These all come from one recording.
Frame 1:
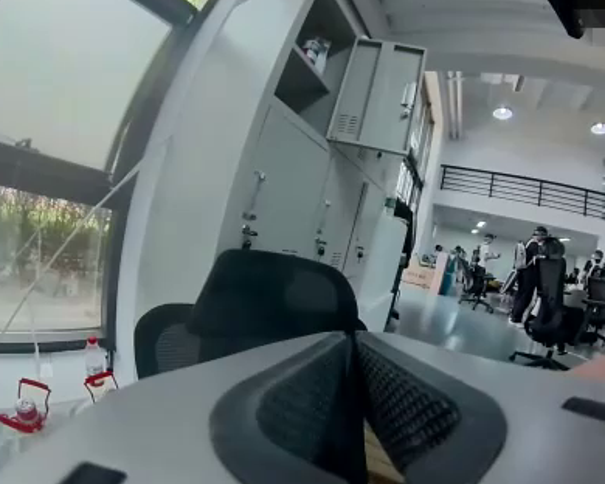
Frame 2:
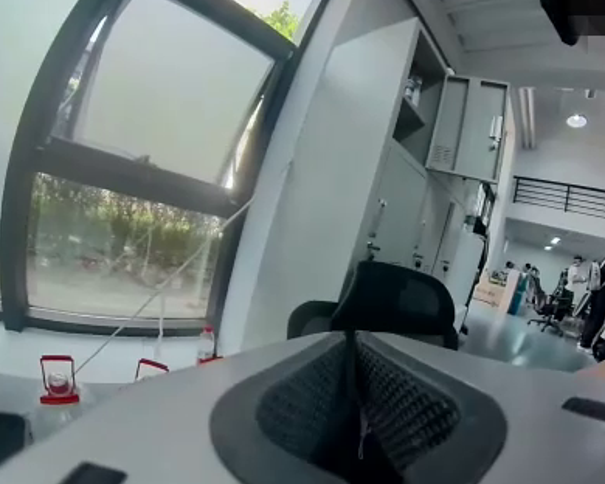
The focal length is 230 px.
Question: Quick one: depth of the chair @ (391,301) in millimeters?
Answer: 577 millimeters

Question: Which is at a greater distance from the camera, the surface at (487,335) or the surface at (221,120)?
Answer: The surface at (487,335)

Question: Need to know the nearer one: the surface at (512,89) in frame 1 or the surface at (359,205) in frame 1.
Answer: The surface at (359,205) in frame 1

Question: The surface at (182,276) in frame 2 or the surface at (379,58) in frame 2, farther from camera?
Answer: The surface at (182,276) in frame 2

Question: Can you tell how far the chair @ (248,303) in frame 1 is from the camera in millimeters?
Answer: 468 millimeters

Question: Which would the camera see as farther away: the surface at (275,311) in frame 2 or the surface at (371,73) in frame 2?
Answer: The surface at (275,311) in frame 2

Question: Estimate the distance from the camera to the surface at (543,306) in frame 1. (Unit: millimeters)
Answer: 1285 millimeters

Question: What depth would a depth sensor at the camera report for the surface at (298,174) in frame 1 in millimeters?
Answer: 629 millimeters

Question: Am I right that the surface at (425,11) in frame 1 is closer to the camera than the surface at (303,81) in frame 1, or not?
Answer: No

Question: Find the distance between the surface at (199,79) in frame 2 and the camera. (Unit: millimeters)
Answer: 959 millimeters

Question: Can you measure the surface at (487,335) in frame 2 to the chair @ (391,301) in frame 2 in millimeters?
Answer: 2955 millimeters

